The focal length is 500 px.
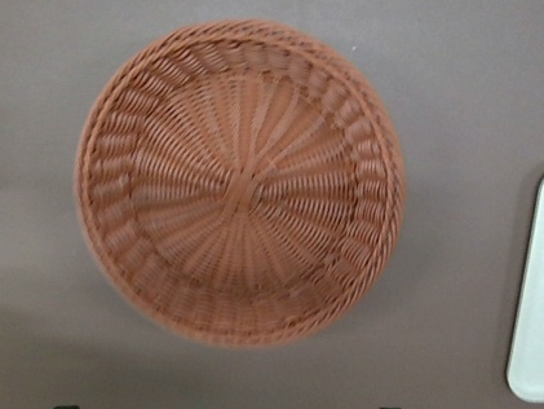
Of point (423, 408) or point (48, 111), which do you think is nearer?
point (48, 111)

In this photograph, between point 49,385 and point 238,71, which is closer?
point 238,71

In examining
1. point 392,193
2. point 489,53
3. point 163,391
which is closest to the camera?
point 392,193

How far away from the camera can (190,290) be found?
0.506 meters

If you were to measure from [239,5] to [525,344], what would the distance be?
17.68 inches

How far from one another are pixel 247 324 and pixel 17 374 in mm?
287

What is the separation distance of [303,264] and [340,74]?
0.187m

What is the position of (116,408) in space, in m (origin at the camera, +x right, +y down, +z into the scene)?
(-0.181, 0.237, 0.561)

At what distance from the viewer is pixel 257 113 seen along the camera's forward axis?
1.554 feet

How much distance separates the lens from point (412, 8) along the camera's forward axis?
464 mm

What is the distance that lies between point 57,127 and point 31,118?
0.026m

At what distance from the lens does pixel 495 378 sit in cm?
53.8

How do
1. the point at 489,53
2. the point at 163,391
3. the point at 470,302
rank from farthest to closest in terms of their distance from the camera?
the point at 163,391 → the point at 470,302 → the point at 489,53

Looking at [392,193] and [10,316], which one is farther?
[10,316]

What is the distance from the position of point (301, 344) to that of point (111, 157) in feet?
0.903

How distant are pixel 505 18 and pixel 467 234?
20.0 cm

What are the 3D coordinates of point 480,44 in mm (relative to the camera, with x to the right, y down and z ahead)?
(188, -143, 468)

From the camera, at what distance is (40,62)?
1.588ft

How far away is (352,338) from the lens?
53.3cm

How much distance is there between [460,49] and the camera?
1.540ft

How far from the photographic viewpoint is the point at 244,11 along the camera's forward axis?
0.469 meters

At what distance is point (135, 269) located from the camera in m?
0.485

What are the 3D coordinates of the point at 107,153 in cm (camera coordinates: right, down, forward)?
(-14.9, -4.6, 46.1)
